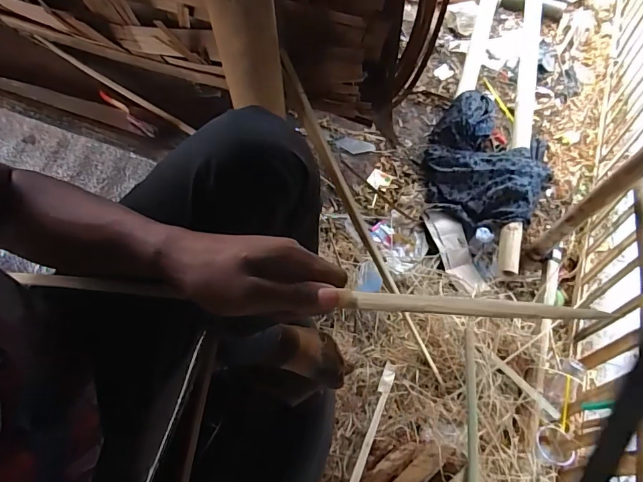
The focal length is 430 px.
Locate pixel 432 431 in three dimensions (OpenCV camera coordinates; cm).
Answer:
(27.4, 47.1, 106.2)

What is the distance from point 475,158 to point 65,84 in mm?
1124

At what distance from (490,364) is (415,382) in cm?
19.6

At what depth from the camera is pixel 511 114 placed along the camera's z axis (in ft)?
5.26

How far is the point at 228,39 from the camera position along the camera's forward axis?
54.3 centimetres

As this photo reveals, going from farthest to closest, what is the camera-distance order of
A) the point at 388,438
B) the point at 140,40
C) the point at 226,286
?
the point at 388,438 → the point at 140,40 → the point at 226,286

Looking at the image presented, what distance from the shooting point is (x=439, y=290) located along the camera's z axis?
127.9 centimetres

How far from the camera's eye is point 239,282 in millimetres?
273

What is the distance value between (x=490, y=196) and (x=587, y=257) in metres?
0.36

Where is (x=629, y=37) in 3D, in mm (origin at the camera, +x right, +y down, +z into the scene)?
(1216, -806, 1697)

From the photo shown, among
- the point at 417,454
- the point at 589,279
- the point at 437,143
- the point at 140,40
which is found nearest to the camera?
the point at 140,40

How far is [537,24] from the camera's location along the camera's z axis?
5.868ft

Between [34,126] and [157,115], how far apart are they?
20.9 centimetres

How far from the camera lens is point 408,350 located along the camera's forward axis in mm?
1148

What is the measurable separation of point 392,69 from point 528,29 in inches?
48.53

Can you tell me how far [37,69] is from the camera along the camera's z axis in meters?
0.87

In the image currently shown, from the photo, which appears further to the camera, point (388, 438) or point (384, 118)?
point (388, 438)

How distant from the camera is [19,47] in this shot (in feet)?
2.91

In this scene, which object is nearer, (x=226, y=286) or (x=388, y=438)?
(x=226, y=286)

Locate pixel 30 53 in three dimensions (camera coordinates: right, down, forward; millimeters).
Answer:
(-595, -383, 879)

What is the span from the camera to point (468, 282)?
126.3 cm

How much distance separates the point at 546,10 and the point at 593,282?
1.23m

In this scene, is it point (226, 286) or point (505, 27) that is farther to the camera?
point (505, 27)
